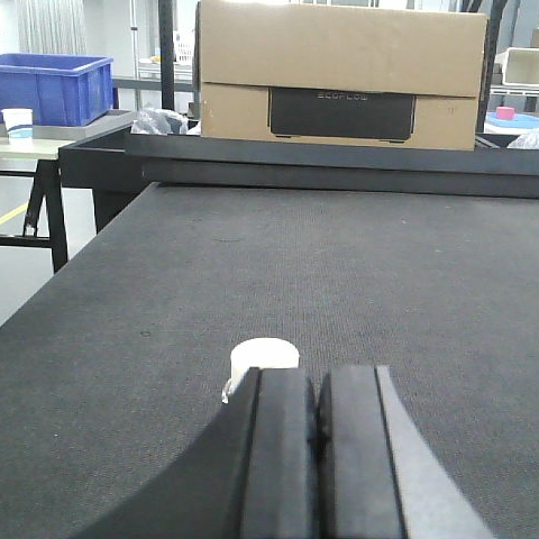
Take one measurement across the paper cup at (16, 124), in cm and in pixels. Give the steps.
Actual size ≈ 7.4 cm
Edge pixels: (16, 108), (16, 142)
Apparent size = 142 - 108 = 34 px
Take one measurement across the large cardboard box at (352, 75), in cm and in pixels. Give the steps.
Actual size ≈ 44.5 cm
Edge pixels: (200, 68), (478, 82)
Apparent size = √((478 - 200)² + (82 - 68)²) = 278 px
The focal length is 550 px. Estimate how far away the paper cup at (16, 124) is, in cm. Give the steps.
Depth = focal length · actual size / apparent size = 550 · 7.4 / 34 = 119.7 cm
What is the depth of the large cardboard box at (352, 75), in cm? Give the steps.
Depth = focal length · actual size / apparent size = 550 · 44.5 / 278 = 88.0 cm
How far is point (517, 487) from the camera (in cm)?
31.8
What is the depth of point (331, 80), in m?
0.880
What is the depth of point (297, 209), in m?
0.833
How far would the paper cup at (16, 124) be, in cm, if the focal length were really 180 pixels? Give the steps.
Depth = focal length · actual size / apparent size = 180 · 7.4 / 34 = 39.2 cm
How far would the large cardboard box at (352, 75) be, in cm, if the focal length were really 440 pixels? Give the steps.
Depth = focal length · actual size / apparent size = 440 · 44.5 / 278 = 70.4 cm
